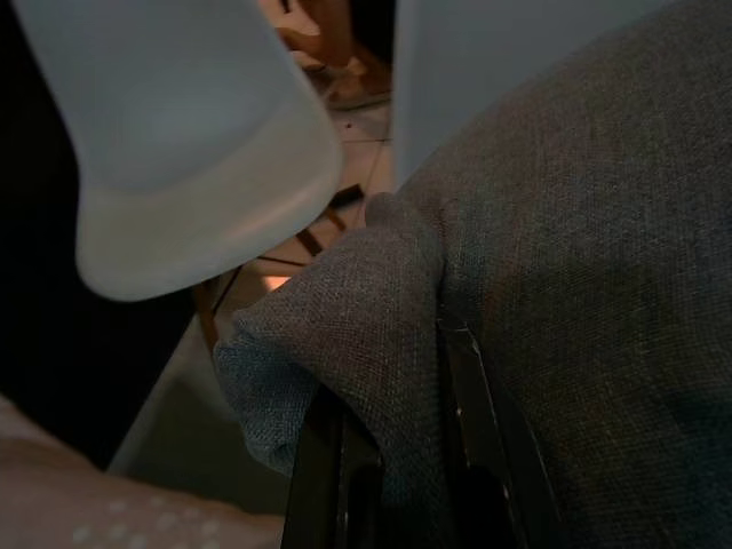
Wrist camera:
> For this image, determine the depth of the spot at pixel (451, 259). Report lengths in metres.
Somewhere near 0.109 metres.
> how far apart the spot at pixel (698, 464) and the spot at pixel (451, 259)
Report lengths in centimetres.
~5.9 centimetres
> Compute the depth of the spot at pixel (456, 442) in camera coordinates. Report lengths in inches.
I'd say 2.6 inches.
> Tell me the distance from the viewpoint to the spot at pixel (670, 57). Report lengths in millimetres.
It's 116 millimetres away.
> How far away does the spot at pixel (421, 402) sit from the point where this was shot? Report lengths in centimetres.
About 7.0 centimetres from the camera.
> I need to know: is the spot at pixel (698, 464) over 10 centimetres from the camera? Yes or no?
no
